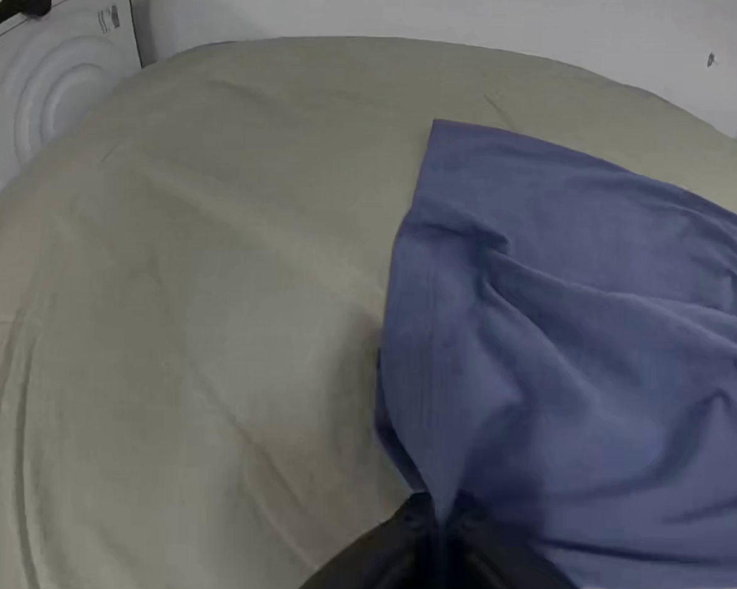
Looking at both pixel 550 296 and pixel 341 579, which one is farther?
pixel 550 296

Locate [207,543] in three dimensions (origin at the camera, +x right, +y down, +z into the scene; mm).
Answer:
(-67, 88, 104)

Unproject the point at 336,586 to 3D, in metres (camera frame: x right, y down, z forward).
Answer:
(-0.010, 0.060, 0.057)

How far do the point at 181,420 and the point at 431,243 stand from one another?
155mm

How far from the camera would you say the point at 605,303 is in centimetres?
16.7

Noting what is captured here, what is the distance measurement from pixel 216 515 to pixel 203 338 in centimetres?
8.0

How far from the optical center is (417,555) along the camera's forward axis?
0.229 ft

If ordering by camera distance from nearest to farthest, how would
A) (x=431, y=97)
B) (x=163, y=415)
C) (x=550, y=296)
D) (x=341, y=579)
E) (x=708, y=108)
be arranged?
(x=341, y=579), (x=163, y=415), (x=550, y=296), (x=431, y=97), (x=708, y=108)

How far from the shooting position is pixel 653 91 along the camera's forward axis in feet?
2.11

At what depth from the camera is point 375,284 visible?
0.17 m

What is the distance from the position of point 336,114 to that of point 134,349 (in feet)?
0.88

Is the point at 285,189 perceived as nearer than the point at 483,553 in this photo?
No

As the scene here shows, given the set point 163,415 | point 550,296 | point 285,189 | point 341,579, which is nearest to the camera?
point 341,579

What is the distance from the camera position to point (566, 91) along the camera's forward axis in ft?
1.46

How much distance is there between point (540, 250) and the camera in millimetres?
199

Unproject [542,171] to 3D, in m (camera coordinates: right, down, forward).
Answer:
(0.129, -0.101, 0.243)

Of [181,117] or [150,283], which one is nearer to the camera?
[150,283]

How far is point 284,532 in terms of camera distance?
0.350 feet

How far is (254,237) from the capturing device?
0.20 meters

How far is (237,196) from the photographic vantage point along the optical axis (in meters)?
0.23

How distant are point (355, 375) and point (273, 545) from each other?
7.5 centimetres

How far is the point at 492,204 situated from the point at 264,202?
14.9cm

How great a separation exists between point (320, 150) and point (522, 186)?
15.6cm
